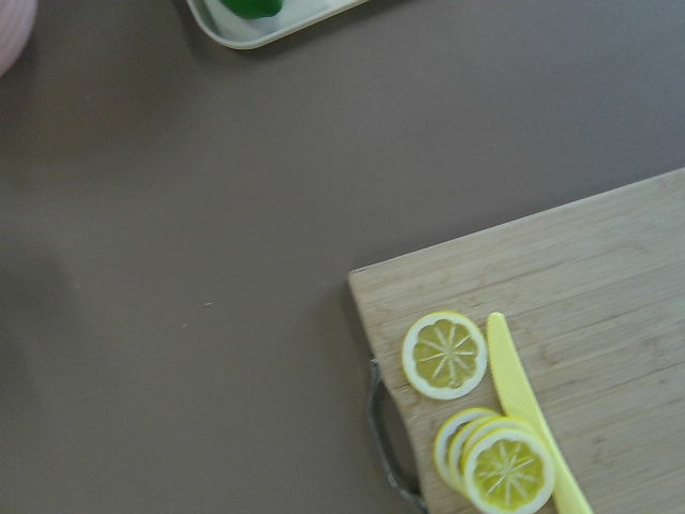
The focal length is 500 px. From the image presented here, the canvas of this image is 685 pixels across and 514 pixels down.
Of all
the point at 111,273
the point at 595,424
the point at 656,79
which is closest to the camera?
the point at 595,424

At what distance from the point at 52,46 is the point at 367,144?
259mm

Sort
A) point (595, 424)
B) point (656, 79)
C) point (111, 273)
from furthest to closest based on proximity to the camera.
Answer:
point (656, 79), point (111, 273), point (595, 424)

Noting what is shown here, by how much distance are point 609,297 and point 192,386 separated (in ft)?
0.979

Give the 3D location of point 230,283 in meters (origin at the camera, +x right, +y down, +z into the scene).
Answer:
(-0.082, 0.017, 0.363)

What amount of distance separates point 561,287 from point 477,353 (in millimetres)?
78

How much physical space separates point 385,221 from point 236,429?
0.605ft

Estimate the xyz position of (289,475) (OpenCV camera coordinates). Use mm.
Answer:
(-37, 151, 347)

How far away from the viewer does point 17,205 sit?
0.370 m

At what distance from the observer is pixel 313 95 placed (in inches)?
15.11

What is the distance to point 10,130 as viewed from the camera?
1.241ft

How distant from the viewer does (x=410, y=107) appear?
0.383 m

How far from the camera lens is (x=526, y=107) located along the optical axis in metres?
0.384

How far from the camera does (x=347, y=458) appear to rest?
349 millimetres

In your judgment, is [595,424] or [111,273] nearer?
[595,424]

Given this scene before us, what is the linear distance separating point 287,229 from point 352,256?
0.052 m

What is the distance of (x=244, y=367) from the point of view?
0.356m

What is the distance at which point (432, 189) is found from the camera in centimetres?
37.6

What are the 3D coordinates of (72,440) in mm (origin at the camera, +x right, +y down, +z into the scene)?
(-189, 126, 347)

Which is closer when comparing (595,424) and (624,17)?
(595,424)

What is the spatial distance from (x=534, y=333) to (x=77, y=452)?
0.326 metres

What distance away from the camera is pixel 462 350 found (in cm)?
32.6
